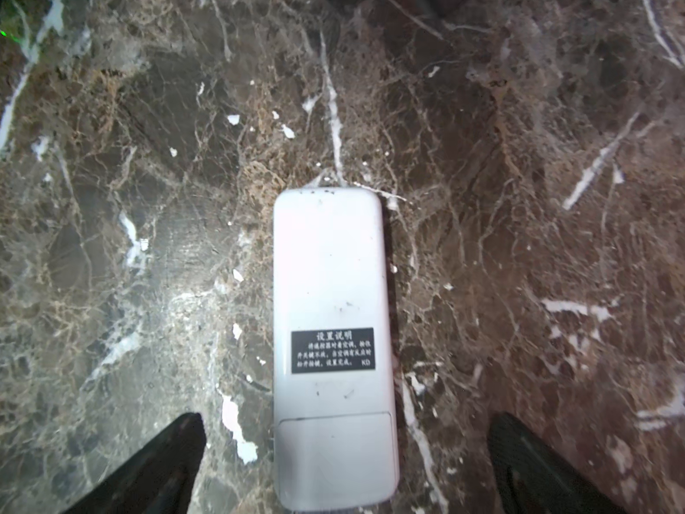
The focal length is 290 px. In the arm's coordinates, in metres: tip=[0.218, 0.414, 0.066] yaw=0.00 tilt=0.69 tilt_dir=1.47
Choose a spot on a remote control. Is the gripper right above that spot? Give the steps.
Remote control: pixel (332, 331)
Where the gripper would land: (333, 404)
Gap right in the picture ~ 0.000 m
Gap up in the picture ~ 0.029 m
Picture right, in the arm's axes = (cos(yaw), sin(yaw)) = (cos(0.00), sin(0.00)) = (1.000, 0.000)
Picture up, in the arm's axes = (-sin(yaw), cos(yaw)) = (0.000, 1.000)
Move = gap right * picture right + gap up * picture up = 0.000 * (1.000, 0.000) + 0.029 * (0.000, 1.000) = (0.000, 0.029) m
Goal = tip + move = (0.218, 0.414) + (0.000, 0.029) = (0.218, 0.443) m
Distance to move = sqrt(0.000**2 + 0.029**2) = 0.029 m
Lined up (within 0.02 m)? 0.029 >= 0.02, so no
